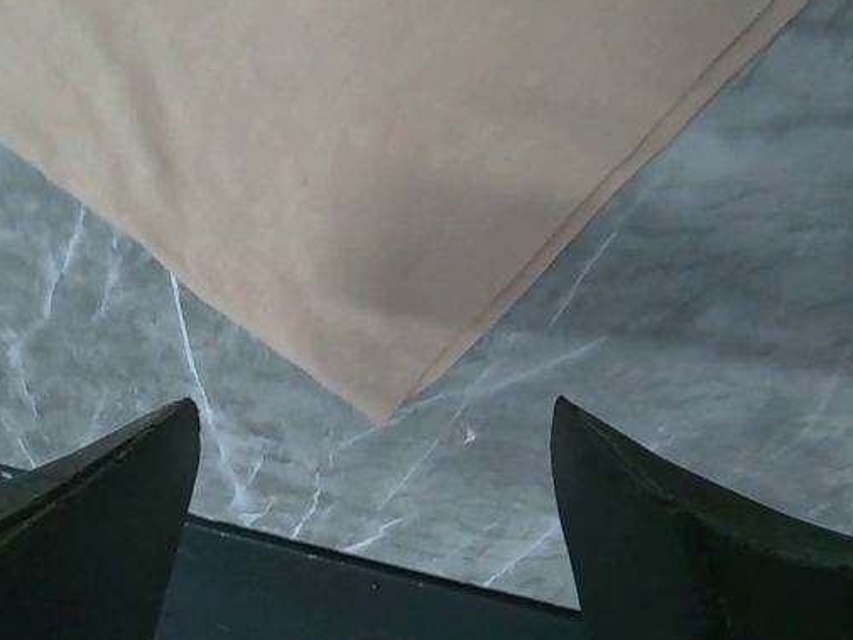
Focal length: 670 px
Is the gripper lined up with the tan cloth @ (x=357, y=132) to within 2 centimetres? No.
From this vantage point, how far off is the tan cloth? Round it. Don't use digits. Sixteen centimetres.
